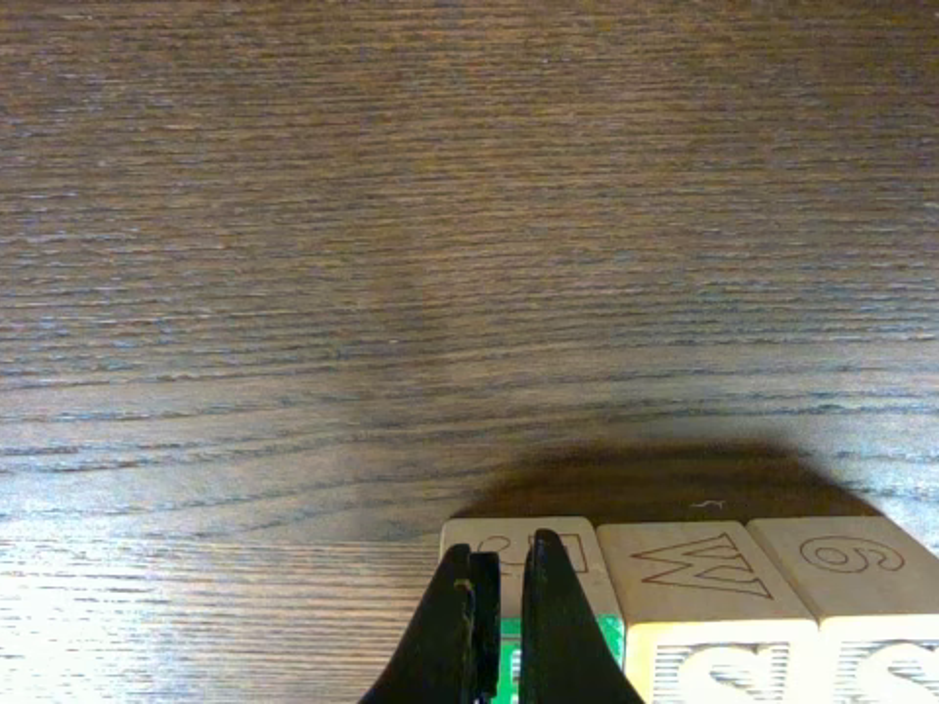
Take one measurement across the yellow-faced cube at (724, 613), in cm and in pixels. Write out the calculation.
Real size ≈ 3.0 cm
Edges: (623, 613), (808, 613)
Size in pixels = 808 − 623 = 185 px
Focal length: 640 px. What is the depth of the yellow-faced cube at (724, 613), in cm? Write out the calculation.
Distance from the camera = focal length × real size / size in pixels = 640 × 3.0 / 185 = 10.4 cm
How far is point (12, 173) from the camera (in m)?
0.112
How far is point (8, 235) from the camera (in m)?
0.115
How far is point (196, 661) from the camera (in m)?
0.138
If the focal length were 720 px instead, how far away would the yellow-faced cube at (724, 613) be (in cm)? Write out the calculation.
Distance from the camera = focal length × real size / size in pixels = 720 × 3.0 / 185 = 11.7 cm
